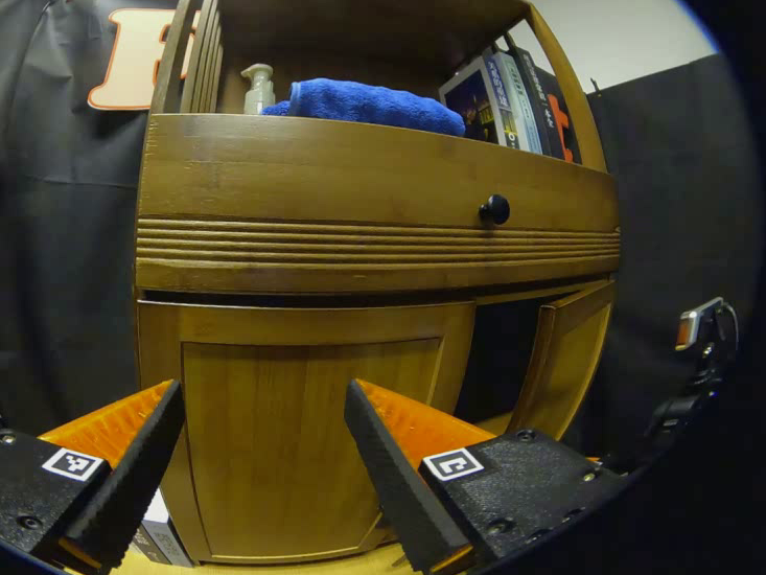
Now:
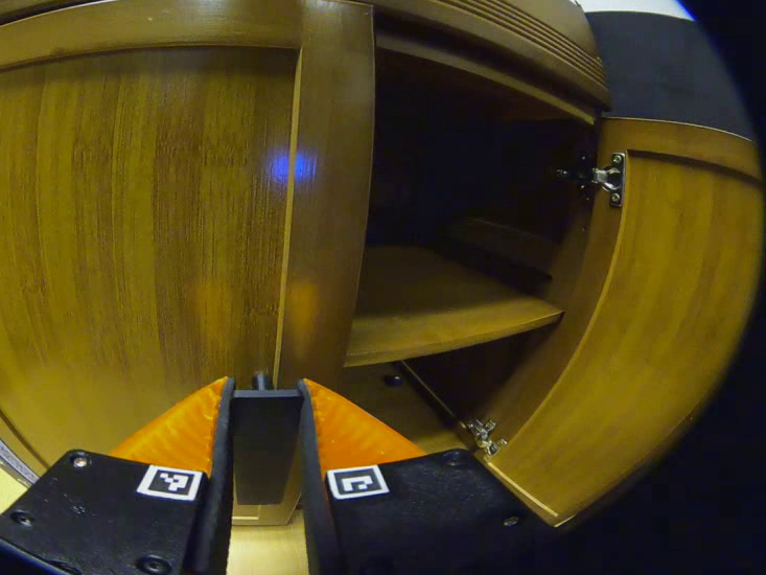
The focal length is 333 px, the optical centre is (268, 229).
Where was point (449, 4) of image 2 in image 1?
[536, 270]
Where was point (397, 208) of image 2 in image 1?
hidden
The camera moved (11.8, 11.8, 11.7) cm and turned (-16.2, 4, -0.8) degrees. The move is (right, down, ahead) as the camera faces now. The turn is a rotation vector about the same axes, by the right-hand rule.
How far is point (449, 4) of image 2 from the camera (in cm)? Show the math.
Same point in image 1: (536, 270)
Lens distortion: too large to triangulate
Depth by eye ~ 12.2 cm
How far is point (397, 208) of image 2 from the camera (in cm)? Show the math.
Same point in image 1: hidden, so can't triangulate
Depth by eye ~ 51.1 cm
